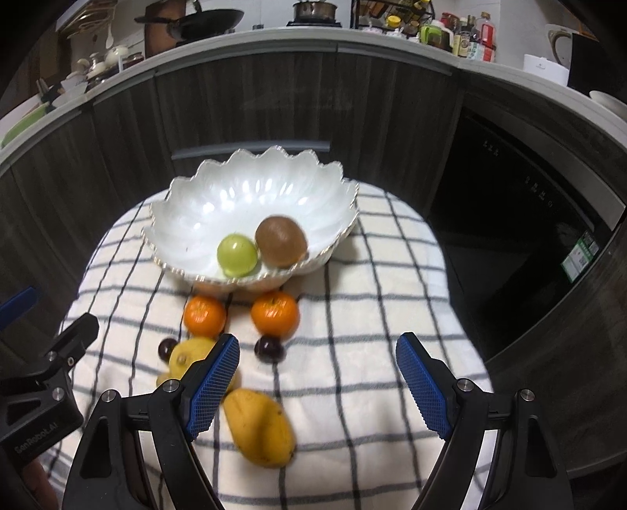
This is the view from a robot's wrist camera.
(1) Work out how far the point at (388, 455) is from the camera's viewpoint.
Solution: 16.1 cm.
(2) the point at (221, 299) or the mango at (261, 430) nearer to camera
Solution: The mango at (261, 430).
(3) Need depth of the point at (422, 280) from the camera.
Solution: 29.2 cm.
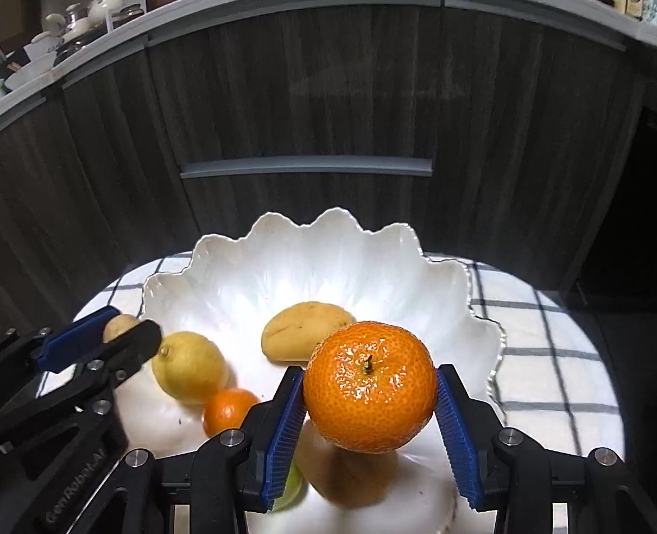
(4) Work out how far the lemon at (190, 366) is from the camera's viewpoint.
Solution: 20.9 cm.
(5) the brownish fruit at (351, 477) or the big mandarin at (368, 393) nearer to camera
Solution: The big mandarin.
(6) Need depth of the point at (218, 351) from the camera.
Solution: 24.0 cm.
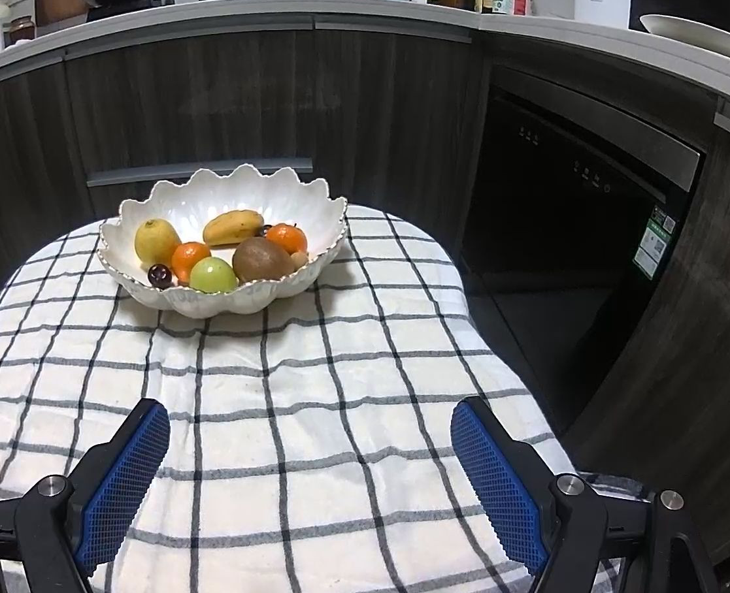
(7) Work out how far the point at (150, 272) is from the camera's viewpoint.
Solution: 38.8 cm.
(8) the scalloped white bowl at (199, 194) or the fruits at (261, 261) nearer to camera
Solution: The fruits.
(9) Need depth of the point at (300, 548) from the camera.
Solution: 21.9 cm.
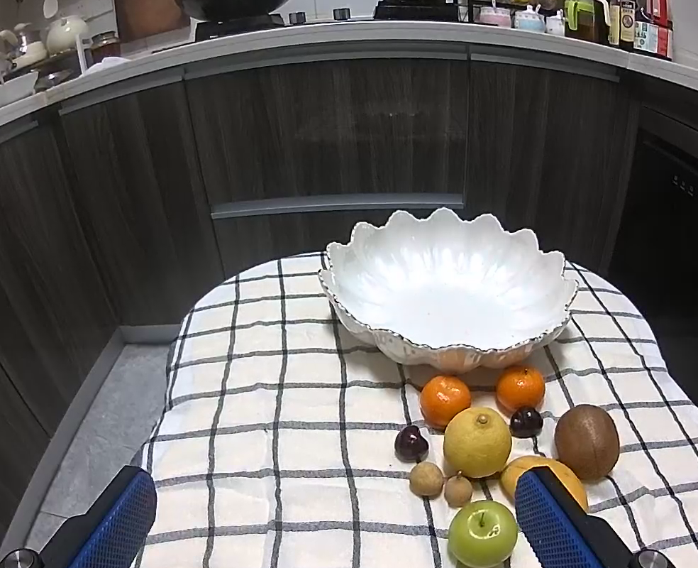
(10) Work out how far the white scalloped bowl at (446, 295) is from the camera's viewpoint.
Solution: 53.6 cm.
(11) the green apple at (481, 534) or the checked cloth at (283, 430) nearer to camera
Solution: The green apple.
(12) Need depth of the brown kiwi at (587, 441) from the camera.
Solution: 29.3 cm.
